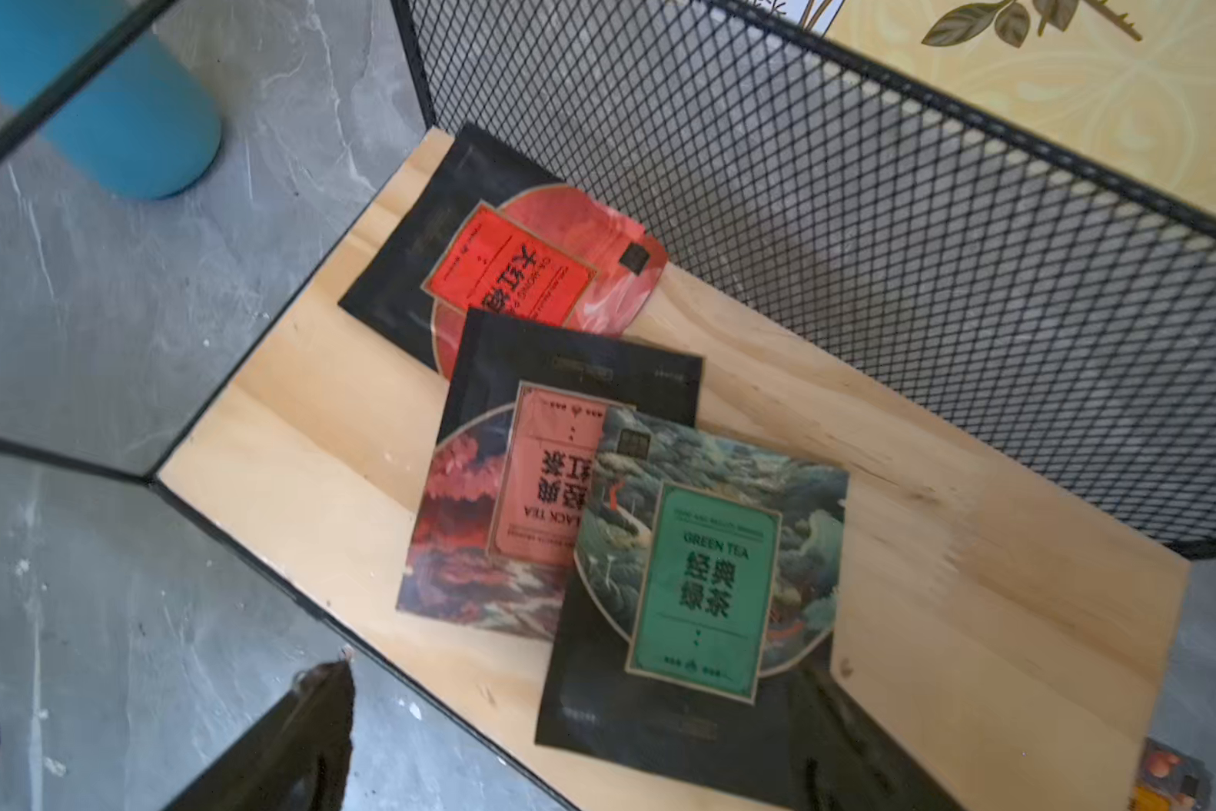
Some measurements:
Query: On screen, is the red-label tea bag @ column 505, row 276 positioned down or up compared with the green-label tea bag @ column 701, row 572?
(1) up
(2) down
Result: 1
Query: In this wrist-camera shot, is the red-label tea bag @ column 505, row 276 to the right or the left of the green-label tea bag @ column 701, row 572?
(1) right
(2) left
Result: 2
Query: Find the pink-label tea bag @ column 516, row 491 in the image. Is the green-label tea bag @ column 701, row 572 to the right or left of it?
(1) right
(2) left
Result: 1
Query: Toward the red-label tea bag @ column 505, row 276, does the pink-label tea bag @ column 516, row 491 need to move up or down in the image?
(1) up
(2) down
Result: 1
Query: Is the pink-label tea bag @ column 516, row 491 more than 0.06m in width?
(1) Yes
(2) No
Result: 2
